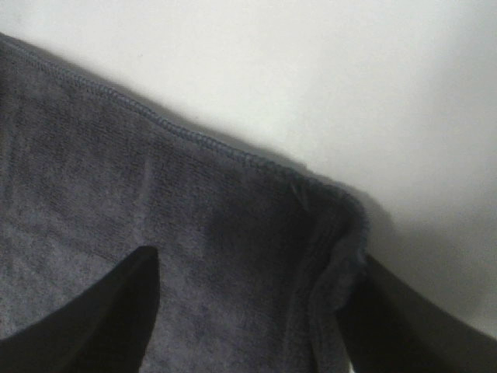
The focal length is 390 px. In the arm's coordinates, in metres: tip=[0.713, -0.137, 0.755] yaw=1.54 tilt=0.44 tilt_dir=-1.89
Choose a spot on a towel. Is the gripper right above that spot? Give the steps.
Towel: pixel (259, 244)
Going straight down, the gripper lands at: (261, 259)
Gap right in the image ≈ -0.001 m
Gap up in the image ≈ 0.005 m
Image right, in the arm's axes = (cos(yaw), sin(yaw)) = (cos(1.54), sin(1.54)) = (0.031, 1.000)
Image up, in the arm's axes = (-sin(yaw), cos(yaw)) = (-1.000, 0.031)
Move = gap right · image right + gap up · image up = -0.001 · (0.031, 1.000) + 0.005 · (-1.000, 0.031) = (-0.005, -0.001) m
New position = tip + move = (0.713, -0.137) + (-0.005, -0.001) = (0.708, -0.138) m
Distance to move = √((-0.005)² + (-0.001)²) = 0.005 m
Lined up (within 0.02 m)? 0.005 < 0.02, so yes
